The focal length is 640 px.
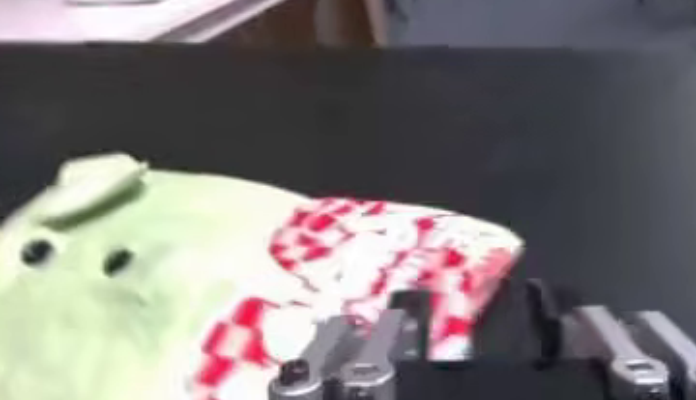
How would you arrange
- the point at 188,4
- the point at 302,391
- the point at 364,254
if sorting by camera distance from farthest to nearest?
the point at 188,4 > the point at 364,254 > the point at 302,391

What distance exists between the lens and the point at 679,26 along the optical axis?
2.181 m

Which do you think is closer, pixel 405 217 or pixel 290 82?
pixel 405 217

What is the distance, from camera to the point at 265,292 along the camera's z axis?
27.1cm

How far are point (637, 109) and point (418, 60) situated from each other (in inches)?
8.07

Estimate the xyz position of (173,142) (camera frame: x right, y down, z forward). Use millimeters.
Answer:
(-136, -47, 532)

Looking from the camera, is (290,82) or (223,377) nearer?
(223,377)

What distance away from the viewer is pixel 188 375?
248mm

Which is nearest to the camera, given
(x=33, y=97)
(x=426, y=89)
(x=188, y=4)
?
(x=426, y=89)

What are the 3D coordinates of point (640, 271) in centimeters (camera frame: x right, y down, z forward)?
(12.1, 3.0, 25.1)

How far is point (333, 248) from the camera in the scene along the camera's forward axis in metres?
0.285

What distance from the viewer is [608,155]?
0.322 meters

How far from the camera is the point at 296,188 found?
406 millimetres

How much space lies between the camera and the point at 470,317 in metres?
0.257

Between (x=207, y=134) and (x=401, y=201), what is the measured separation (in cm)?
22.5

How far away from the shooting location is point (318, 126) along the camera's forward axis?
0.470 m

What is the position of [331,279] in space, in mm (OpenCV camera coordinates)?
(-6, 32, 269)

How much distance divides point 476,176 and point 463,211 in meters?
0.032

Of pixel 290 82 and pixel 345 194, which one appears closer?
pixel 345 194

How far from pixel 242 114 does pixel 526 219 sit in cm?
29.6

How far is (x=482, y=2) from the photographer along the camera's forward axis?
3.029 meters

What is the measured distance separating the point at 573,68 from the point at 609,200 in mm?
152

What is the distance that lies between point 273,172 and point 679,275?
0.878 ft
